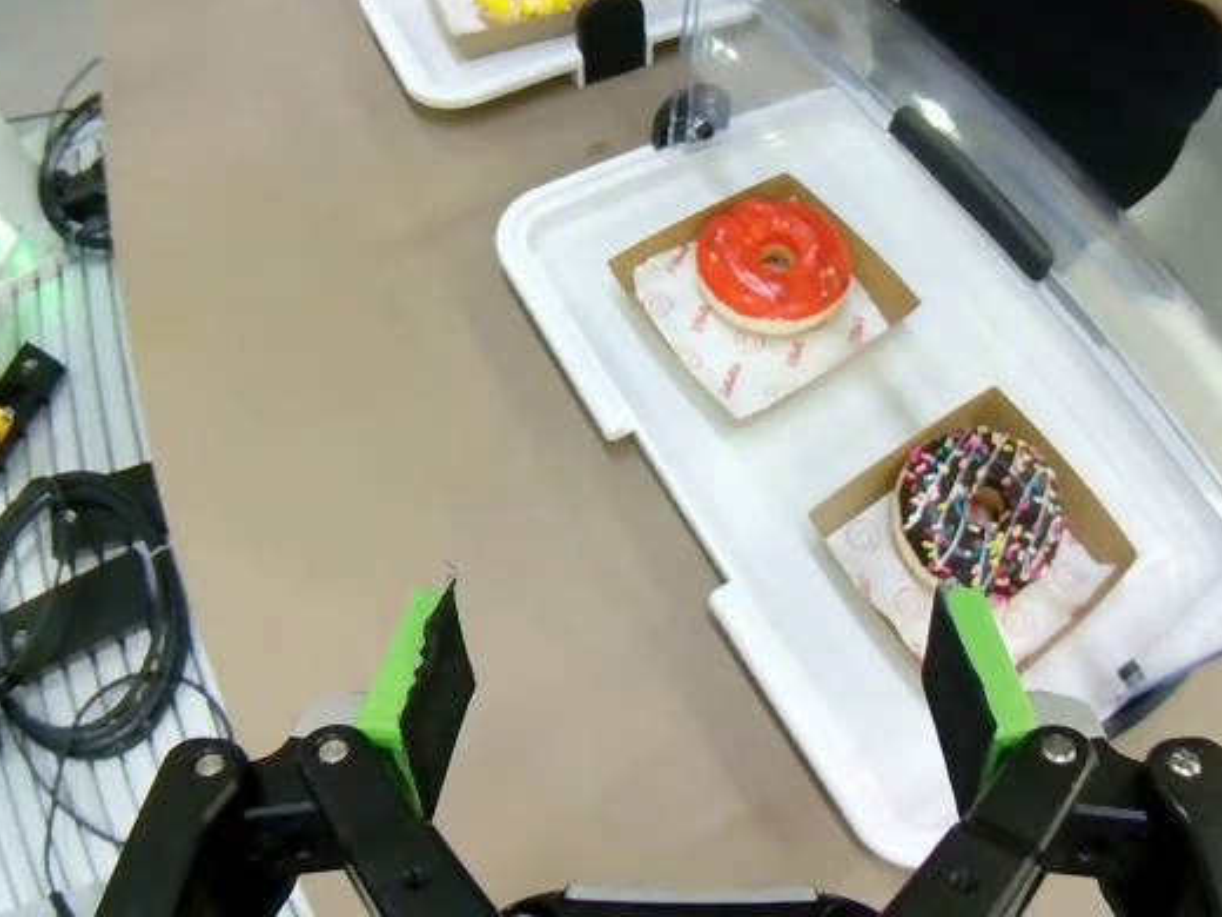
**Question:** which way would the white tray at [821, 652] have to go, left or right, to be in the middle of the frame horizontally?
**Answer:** Left

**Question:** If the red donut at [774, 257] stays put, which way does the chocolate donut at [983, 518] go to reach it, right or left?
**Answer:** Left

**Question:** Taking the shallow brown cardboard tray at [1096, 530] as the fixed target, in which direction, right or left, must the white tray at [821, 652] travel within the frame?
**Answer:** Right

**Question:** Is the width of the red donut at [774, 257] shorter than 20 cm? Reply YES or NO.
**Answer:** YES

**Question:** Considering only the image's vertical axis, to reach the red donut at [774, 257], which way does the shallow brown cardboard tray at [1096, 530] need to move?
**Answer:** Up

